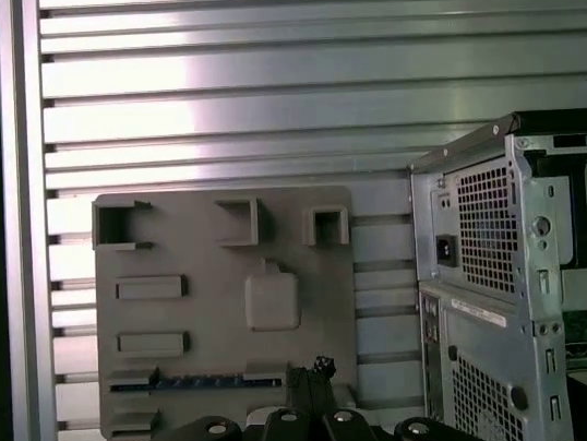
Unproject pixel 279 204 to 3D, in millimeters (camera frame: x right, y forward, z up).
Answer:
(-12, 369, 13)

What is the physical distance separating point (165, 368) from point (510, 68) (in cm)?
39.9

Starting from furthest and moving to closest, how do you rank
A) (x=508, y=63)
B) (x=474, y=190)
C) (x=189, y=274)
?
(x=508, y=63) → (x=189, y=274) → (x=474, y=190)

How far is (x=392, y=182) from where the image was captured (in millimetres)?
380

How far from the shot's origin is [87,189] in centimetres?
36.7

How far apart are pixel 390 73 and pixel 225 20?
0.152 meters

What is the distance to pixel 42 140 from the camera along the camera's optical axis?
36.6 centimetres

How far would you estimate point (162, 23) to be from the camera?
373mm

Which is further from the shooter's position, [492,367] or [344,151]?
[344,151]

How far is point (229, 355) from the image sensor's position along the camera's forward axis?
1.187 ft

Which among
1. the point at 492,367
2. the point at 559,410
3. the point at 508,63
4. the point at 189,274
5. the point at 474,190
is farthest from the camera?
the point at 508,63

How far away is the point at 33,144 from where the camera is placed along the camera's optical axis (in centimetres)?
36.5

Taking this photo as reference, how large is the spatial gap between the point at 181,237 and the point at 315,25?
0.219 meters

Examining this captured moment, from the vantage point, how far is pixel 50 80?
14.48 inches

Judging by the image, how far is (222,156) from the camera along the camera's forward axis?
0.373m

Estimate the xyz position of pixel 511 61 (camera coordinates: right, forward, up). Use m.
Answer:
(0.195, 0.389, 0.142)

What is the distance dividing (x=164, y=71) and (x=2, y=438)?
1.199m

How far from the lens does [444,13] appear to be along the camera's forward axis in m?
0.386

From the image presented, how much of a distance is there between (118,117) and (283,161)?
14.8cm

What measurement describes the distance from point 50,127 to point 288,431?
1.182 ft

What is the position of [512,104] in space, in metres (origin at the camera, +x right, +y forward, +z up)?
(0.195, 0.388, 0.104)

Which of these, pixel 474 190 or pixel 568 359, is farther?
pixel 568 359
